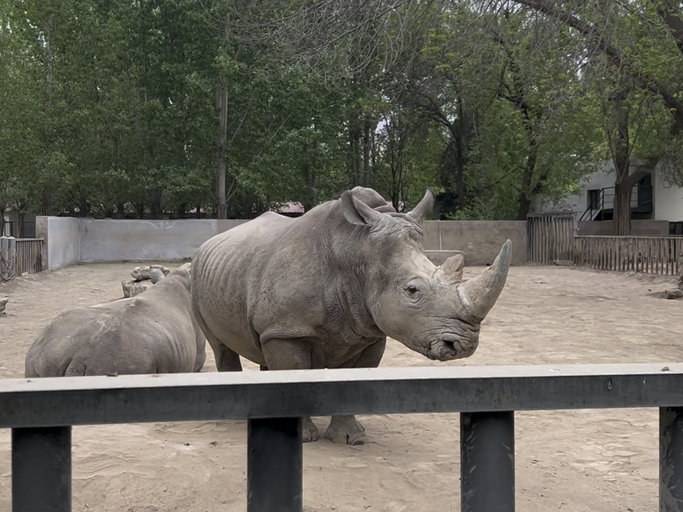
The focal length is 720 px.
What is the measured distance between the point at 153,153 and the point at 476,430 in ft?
96.3

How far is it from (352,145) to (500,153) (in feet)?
24.1

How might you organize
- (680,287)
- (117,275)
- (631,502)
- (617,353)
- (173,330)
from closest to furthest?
(631,502) → (173,330) → (617,353) → (680,287) → (117,275)

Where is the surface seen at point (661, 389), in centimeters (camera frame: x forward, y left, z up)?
(170, -76, -32)

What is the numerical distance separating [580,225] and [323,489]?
3148cm

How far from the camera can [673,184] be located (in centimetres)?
3325

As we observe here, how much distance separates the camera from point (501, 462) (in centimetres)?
173

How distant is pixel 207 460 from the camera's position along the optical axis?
418 centimetres

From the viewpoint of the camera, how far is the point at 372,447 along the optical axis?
4.70 m

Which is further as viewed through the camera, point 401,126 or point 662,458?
point 401,126

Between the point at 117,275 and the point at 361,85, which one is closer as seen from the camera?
the point at 117,275

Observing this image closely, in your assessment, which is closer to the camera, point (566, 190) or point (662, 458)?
point (662, 458)

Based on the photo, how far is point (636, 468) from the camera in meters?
4.40

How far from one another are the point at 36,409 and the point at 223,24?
2676 cm

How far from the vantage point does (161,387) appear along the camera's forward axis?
1.61 metres

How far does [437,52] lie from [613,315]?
34.5 ft

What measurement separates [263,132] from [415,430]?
25954 mm

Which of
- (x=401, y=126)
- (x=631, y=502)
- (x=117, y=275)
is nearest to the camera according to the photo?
(x=631, y=502)

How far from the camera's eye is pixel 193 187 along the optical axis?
28.3m

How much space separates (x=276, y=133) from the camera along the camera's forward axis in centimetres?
2931

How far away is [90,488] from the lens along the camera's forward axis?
3.68m

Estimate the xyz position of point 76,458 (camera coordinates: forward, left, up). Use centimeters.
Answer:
(409, 151, -116)

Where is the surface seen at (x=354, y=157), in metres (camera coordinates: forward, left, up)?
(33.97, -0.61, 4.69)
